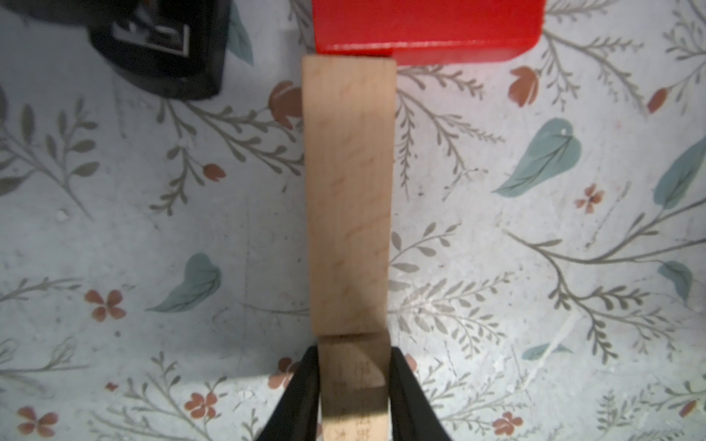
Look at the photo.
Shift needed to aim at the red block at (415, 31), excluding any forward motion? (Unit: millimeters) right: 16; up: 99
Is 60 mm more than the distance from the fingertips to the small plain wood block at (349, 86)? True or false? false
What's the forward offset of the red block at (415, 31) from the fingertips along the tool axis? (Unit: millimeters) 12
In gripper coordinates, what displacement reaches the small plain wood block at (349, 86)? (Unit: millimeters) left: 1; up: 88; forward: 9
